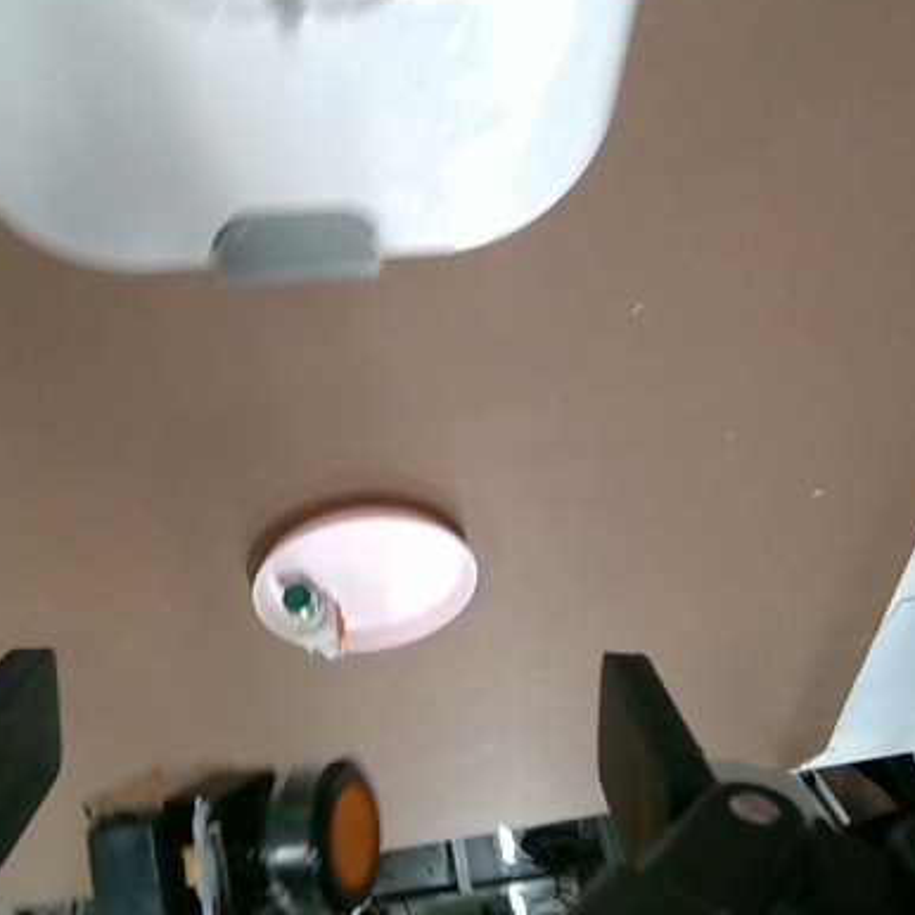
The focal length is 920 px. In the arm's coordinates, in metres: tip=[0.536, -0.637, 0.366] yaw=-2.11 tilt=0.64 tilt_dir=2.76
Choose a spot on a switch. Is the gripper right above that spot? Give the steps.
Switch: at (337, 835)
Where the gripper would land: (279, 135)
Error right in the picture ≈ -0.002 m
Error up in the picture ≈ -0.163 m
Picture right, in the arm's axes = (cos(yaw), sin(yaw)) = (cos(-2.11), sin(-2.11)) = (-0.513, -0.858)
Picture up, in the arm's axes = (-sin(yaw), cos(yaw)) = (0.858, -0.513)
Move = error right × picture right + error up × picture up = -0.002 × (-0.513, -0.858) + (-0.163) × (0.858, -0.513) = (-0.139, 0.085) m
Goal = tip + move = (0.536, -0.637) + (-0.139, 0.085) = (0.397, -0.552) m
Length of the move = √((-0.139)² + 0.085²) = 0.163 m
Lined up (within 0.02 m)? 0.163 ≥ 0.02, so no
